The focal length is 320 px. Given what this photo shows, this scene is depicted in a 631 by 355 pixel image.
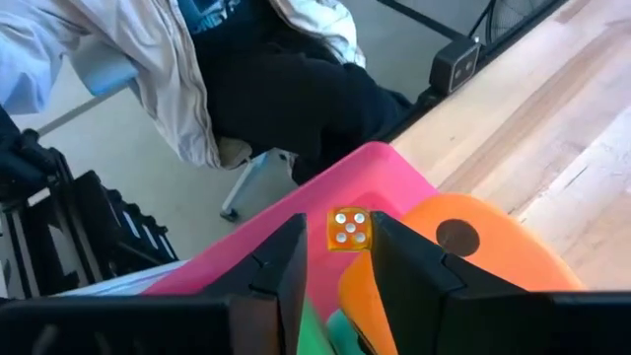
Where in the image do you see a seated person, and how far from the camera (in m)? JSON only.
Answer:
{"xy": [246, 80], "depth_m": 0.700}

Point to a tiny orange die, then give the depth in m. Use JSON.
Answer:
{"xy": [349, 229], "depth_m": 0.106}

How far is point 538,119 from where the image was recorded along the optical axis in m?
0.35

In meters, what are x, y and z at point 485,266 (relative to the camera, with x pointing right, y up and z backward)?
(0.068, -0.036, -0.125)

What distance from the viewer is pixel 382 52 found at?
65.94 inches

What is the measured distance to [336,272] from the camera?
0.29 m

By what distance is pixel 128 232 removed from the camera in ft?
1.31

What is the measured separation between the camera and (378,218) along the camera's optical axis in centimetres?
10.0

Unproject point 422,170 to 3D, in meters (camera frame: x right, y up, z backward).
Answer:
(0.113, 0.007, -0.335)

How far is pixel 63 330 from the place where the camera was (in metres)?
0.04

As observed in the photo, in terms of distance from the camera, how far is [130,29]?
2.013 feet

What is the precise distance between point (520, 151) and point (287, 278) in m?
0.34

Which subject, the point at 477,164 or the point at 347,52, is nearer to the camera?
the point at 477,164

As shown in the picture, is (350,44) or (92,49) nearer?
(92,49)

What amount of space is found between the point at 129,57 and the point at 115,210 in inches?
16.30

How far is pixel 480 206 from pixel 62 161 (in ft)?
1.57

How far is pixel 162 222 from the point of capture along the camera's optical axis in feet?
4.35

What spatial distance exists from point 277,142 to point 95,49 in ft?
1.37

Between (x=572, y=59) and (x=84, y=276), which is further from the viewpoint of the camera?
(x=572, y=59)
